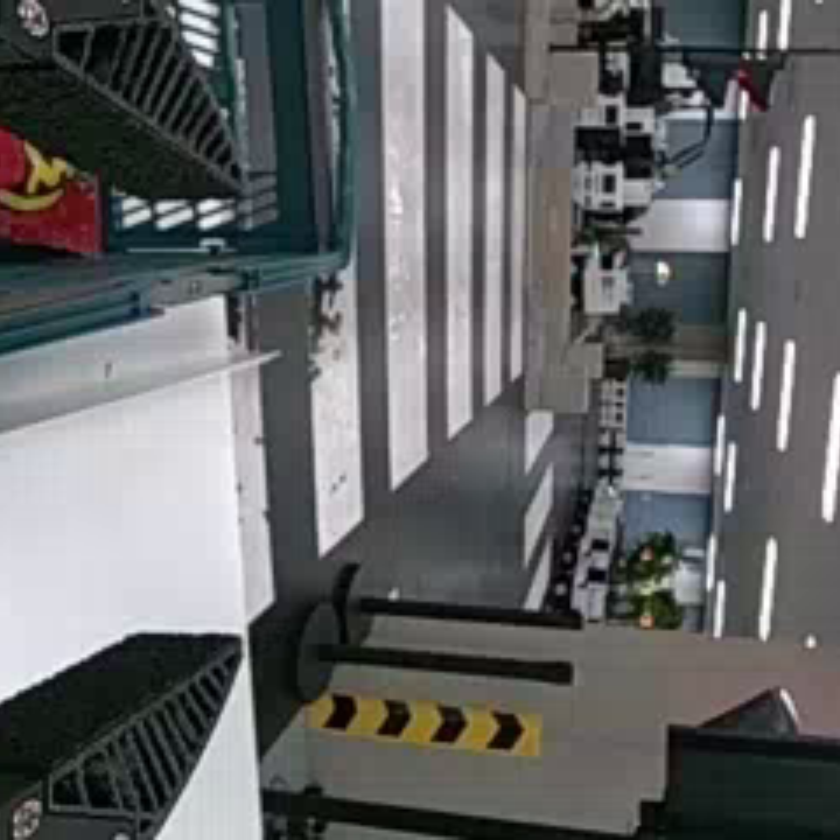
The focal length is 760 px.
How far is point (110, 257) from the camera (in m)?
0.410
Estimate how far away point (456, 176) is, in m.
4.032
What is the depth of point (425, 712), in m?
2.494
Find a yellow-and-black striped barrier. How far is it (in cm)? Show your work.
Location: (400, 722)
Edge pixels: (309, 712), (542, 738)
Apparent size = √((542 - 309)² + (738 - 712)²) = 234 px
True size ≈ 78.7 cm
Distance from the camera = focal length × true size / apparent size = 760 × 78.7 / 234 = 255.6 cm
